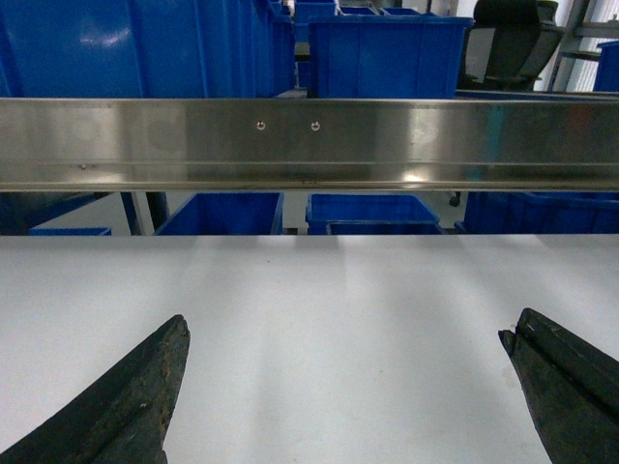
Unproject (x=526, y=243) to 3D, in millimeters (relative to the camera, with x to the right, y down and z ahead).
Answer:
(272, 1, 518)

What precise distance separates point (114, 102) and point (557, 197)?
30.69 inches

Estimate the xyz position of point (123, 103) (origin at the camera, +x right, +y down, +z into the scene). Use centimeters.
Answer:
(-19.8, -13.9, 39.4)

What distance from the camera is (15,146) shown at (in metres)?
0.41

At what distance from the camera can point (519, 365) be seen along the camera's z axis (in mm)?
93

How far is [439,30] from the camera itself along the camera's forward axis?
828mm

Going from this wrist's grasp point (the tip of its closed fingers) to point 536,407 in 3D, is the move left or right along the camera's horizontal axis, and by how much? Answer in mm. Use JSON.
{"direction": "right", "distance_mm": 40}

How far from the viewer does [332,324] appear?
380 mm

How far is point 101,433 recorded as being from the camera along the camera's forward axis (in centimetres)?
6.6

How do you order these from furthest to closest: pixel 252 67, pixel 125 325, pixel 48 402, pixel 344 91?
pixel 344 91 > pixel 252 67 > pixel 125 325 > pixel 48 402

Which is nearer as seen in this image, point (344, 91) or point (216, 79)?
point (216, 79)

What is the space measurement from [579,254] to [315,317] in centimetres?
35.3

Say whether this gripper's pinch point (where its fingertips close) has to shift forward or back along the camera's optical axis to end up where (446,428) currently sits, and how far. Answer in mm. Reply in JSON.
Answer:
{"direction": "forward", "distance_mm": 185}

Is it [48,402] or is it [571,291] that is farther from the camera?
[571,291]

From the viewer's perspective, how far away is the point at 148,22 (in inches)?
14.75

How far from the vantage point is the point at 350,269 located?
459 mm

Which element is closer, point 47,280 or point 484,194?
point 47,280

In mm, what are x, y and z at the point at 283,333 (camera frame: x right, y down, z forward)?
(-34, 86, 367)

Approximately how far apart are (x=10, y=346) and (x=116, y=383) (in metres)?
0.38

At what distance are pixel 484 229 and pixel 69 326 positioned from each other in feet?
2.91

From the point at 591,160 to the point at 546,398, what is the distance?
459mm

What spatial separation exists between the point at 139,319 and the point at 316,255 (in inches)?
8.16

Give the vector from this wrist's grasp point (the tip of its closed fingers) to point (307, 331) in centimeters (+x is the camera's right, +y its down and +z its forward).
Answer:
(-2.1, 6.2, 27.1)

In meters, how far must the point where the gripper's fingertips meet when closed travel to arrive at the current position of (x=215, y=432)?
0.23

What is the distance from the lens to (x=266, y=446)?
27.2cm

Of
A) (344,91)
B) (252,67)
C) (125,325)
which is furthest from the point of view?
(344,91)

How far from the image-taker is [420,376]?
1.072ft
